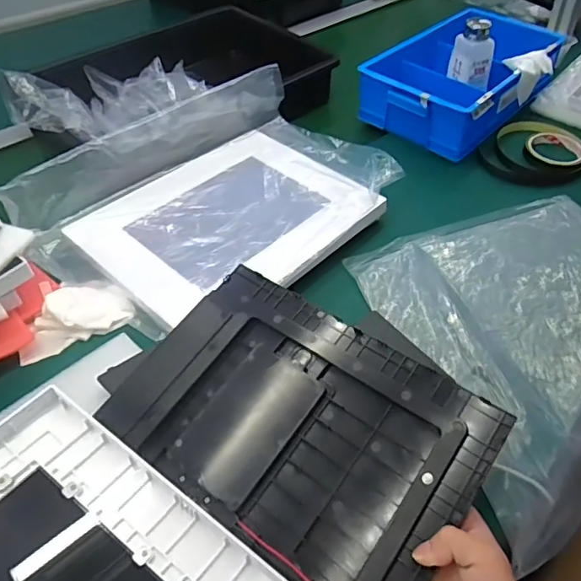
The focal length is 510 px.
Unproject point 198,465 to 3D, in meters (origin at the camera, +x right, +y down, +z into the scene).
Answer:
(-0.071, 0.138, 0.413)

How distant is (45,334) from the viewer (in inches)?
21.55

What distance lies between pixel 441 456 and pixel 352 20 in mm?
1101

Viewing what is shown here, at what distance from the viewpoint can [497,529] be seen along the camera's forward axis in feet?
1.293

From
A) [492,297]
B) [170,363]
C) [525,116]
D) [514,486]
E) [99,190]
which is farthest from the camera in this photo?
[525,116]

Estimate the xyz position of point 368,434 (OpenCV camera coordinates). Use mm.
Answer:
(63, 114, 396)

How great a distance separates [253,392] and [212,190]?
310mm

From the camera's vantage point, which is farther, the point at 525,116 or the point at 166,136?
the point at 525,116

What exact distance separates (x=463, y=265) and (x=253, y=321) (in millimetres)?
276

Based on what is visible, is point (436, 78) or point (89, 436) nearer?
point (89, 436)

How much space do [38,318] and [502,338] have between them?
0.483 meters

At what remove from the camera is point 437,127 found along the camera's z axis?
2.314 ft

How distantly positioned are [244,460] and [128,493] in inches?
3.37

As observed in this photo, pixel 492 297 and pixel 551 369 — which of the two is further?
pixel 492 297

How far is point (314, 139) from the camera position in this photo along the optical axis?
0.720 metres

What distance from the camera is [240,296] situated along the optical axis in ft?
1.622

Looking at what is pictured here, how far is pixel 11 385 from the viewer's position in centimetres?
52.6

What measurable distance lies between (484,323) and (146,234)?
39.9cm

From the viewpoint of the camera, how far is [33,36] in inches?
48.60

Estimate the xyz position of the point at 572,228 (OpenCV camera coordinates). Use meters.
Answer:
(0.370, -0.082, 0.625)

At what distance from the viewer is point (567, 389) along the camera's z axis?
469mm

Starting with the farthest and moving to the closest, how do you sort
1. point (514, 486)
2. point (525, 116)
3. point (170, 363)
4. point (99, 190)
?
point (525, 116)
point (99, 190)
point (170, 363)
point (514, 486)

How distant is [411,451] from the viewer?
37.9 cm
